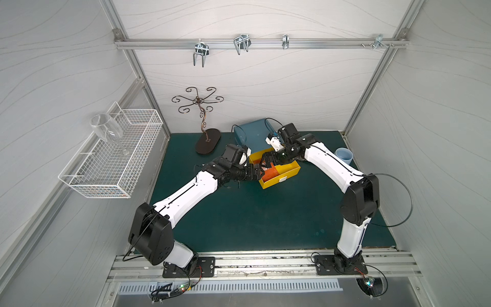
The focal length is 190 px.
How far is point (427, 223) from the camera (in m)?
0.487
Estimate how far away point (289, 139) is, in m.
0.690
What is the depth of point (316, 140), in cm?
63.5
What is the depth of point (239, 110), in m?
1.111
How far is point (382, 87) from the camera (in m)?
0.950
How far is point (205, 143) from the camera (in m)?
1.167
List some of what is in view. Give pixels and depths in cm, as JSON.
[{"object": "brown metal jewelry stand", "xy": [209, 138], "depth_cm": 117.0}]
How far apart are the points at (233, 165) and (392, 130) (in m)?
0.774
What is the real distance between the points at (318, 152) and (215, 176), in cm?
33.1
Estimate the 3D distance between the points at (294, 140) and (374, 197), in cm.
28.5
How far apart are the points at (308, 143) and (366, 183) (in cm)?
20.4
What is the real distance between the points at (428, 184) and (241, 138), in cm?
76.8
